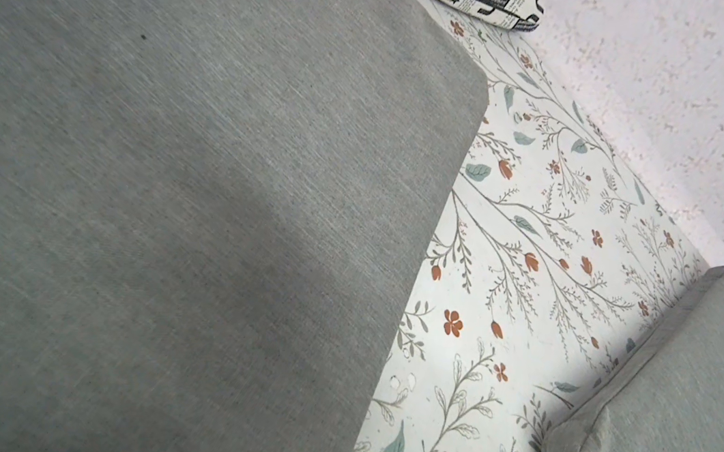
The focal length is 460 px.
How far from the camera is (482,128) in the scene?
35.6 centimetres

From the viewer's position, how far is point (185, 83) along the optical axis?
19.1cm

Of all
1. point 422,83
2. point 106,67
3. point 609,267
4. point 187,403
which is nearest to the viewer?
point 187,403

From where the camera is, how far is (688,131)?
50.9 centimetres

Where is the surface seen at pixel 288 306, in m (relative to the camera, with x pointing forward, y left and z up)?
(0.184, 0.030, -0.031)

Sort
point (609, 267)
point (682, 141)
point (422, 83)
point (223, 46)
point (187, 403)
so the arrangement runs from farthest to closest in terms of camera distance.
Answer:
point (682, 141)
point (609, 267)
point (422, 83)
point (223, 46)
point (187, 403)

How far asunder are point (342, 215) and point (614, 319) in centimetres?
25.9

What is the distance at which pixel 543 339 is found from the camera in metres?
0.30

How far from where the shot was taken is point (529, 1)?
42.7 centimetres

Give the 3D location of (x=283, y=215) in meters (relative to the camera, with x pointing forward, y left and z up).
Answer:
(0.196, 0.034, 0.003)

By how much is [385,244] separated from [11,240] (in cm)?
14.8

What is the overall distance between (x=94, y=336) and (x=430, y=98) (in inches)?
8.70

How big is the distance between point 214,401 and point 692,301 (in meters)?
0.44

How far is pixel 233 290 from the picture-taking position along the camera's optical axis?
0.565 ft

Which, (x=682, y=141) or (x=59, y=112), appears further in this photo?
(x=682, y=141)

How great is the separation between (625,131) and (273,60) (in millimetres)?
452

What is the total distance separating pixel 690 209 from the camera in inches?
21.60

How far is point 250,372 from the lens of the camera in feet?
0.54

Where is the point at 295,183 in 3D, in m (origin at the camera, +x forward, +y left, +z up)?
(0.205, 0.030, 0.016)

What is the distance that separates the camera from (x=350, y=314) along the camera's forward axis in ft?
0.66

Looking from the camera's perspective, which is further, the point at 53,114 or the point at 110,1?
the point at 110,1

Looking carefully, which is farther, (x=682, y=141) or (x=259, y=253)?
(x=682, y=141)

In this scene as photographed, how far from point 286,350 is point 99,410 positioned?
0.217 feet
